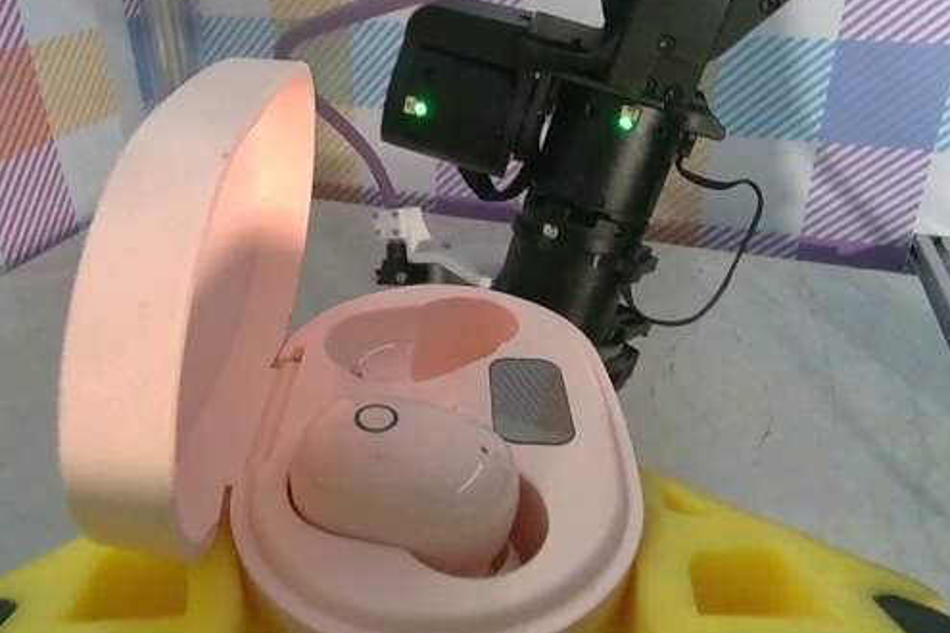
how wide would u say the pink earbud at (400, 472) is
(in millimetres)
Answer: 13 mm
